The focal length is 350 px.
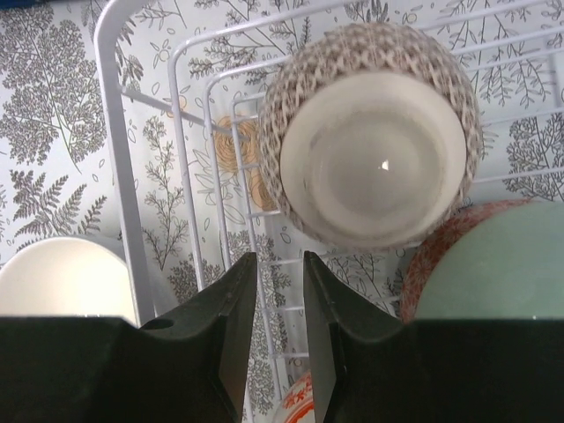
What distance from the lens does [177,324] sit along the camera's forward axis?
0.073 meters

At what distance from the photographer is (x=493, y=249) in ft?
0.485

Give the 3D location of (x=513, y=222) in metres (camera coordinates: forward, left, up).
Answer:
(0.152, -0.103, -0.003)

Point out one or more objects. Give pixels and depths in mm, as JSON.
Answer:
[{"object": "grey bowl", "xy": [369, 150], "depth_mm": 133}]

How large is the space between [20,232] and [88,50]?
15.3 cm

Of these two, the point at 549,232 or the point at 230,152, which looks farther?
the point at 230,152

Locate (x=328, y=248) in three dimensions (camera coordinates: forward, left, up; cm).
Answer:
(22.8, -3.0, -2.2)

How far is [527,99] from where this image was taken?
0.204 m

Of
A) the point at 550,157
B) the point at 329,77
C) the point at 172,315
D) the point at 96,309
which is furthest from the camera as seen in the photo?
the point at 96,309

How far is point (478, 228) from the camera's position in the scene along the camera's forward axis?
0.514ft

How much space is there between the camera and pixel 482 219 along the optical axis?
0.161 meters

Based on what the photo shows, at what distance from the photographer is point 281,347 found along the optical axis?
23.5cm

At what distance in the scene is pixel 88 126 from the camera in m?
0.261

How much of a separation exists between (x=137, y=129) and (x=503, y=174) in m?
0.247

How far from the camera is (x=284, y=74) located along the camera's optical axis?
15.8 centimetres

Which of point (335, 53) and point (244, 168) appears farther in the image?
point (244, 168)

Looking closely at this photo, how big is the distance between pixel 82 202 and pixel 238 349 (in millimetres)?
227

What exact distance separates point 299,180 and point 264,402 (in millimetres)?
174
